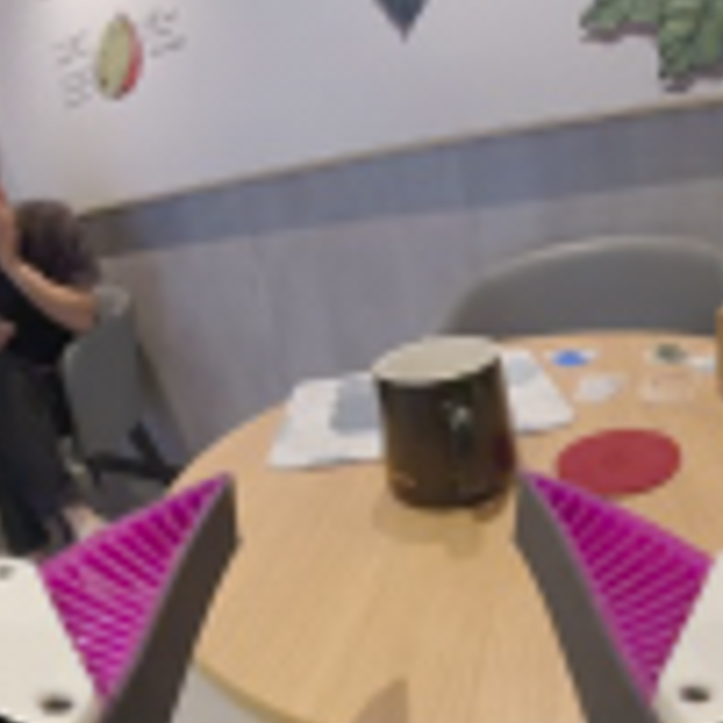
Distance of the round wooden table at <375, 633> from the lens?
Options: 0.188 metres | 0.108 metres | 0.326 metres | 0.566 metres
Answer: 0.326 metres
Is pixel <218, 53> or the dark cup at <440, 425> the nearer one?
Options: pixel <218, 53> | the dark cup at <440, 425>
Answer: the dark cup at <440, 425>
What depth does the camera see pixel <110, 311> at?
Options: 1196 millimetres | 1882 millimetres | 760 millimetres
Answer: 1882 millimetres
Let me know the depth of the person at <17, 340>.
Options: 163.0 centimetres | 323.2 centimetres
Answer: 163.0 centimetres
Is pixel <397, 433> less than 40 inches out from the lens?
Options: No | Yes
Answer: Yes
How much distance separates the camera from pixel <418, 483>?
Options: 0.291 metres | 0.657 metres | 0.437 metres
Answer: 0.437 metres
